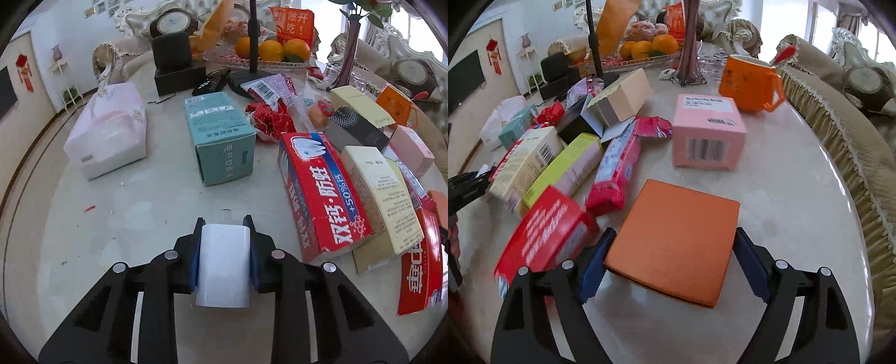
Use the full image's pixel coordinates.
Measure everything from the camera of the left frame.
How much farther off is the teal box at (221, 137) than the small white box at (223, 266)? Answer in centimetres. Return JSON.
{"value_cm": 4}
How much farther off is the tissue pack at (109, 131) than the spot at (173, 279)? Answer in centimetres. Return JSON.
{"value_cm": 8}
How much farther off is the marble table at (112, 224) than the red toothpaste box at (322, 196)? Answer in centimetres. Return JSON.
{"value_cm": 3}
